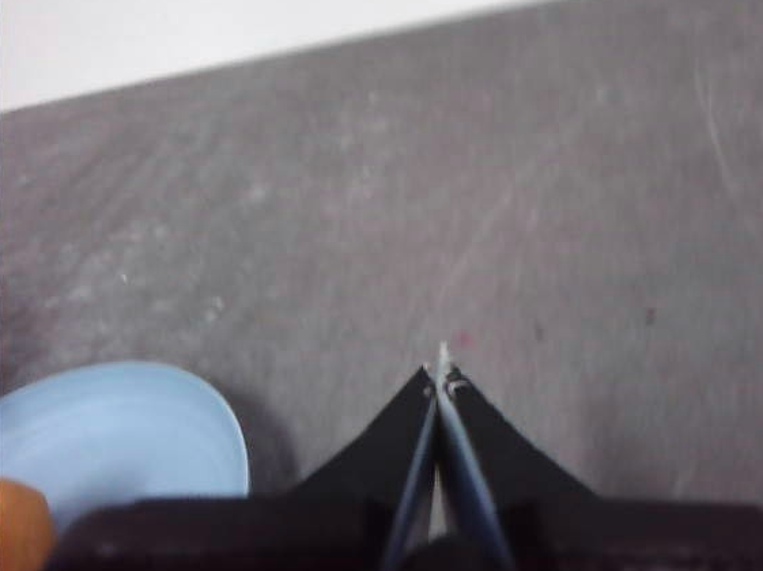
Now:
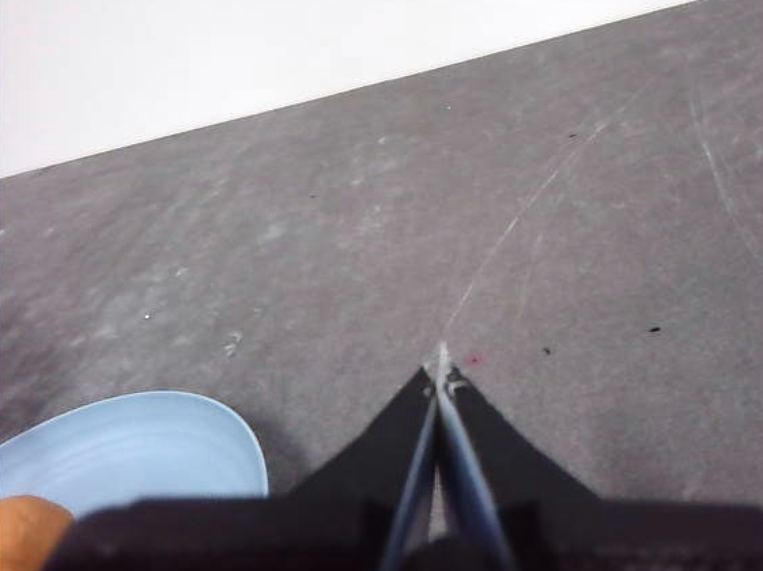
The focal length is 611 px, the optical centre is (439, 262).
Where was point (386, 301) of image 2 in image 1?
[375, 272]
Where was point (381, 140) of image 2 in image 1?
[371, 98]
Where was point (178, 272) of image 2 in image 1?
[158, 232]
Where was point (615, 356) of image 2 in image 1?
[609, 342]
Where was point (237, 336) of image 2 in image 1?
[218, 304]
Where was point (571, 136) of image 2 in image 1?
[571, 104]
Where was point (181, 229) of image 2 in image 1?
[161, 184]
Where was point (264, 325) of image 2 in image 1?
[247, 292]
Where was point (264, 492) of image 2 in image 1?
[246, 474]
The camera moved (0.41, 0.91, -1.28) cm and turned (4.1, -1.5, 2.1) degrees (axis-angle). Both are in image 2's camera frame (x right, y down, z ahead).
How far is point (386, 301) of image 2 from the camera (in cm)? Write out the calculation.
Match in image 1: (375, 272)
Lens distortion: small
With the camera's turn undone = (375, 272) rotated by (-4.1, 1.5, -2.1) degrees = (392, 318)
Disparity in y = 318 - 301 = 17 px
Pixels from centre = 318 - 262 = 56 px
Depth = (focal length * move down - pixels from centre * move ahead) / disparity = (611 * 0.91 - 56 * (-1.28)) / 17 = (556.01 - (-71.68)) / 17 = 627.69 / 17 = 36.9 cm
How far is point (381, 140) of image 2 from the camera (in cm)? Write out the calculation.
Match in image 1: (371, 98)
Lens distortion: small
With the camera's turn undone = (371, 98) rotated by (-4.1, 1.5, -2.1) degrees = (383, 147)
Disparity in y = 147 - 140 = 7 px, too small to triangulate
Depth by eye ~ 59.5 cm
